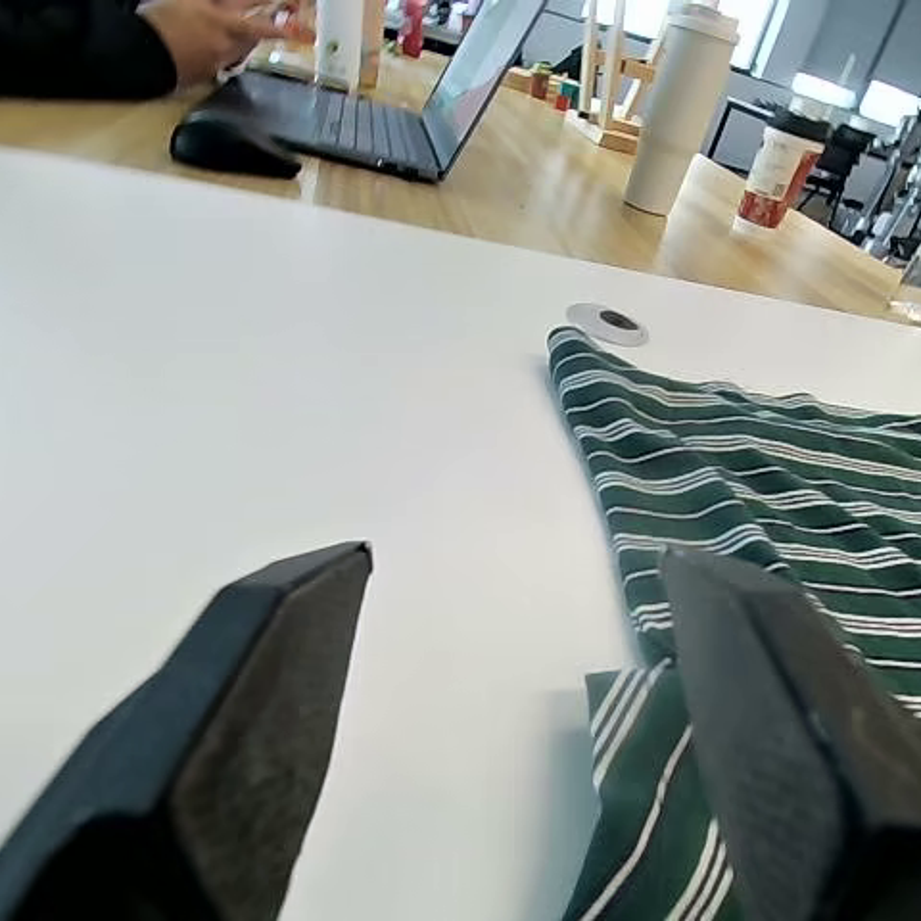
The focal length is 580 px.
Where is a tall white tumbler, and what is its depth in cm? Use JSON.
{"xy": [703, 37], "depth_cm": 58.5}
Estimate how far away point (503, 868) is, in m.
0.13
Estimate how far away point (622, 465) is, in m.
0.25
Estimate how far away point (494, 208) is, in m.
0.55
